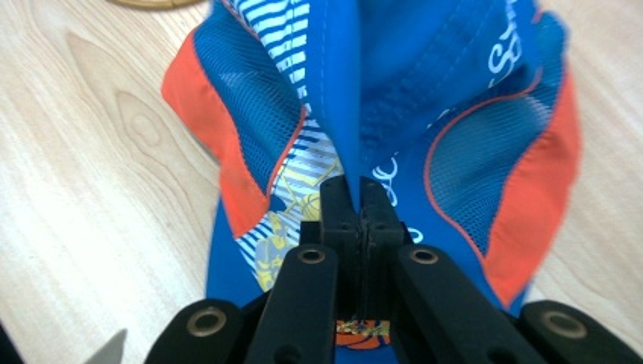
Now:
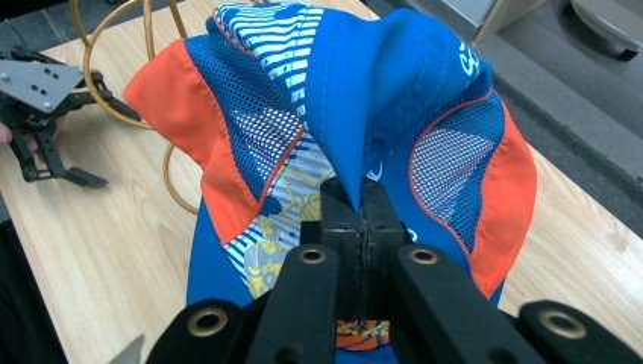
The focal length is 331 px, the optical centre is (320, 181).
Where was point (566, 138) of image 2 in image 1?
out of view
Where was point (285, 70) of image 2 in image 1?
moved
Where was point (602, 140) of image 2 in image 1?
out of view
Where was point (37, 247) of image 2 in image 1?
out of view
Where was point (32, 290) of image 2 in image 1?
out of view
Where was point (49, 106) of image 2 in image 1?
out of view
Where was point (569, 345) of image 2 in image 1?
on the gripper
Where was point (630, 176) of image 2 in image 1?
out of view
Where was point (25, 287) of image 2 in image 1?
out of view
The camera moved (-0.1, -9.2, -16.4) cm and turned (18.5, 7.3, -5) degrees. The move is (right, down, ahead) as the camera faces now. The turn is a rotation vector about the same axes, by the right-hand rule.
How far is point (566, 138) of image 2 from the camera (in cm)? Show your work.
Match in image 1: out of view, so can't triangulate
Depth by eye ≈ 126.3 cm
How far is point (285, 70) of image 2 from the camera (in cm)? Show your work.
Match in image 1: it moved, so can't triangulate
Depth by eye ≈ 9.8 cm
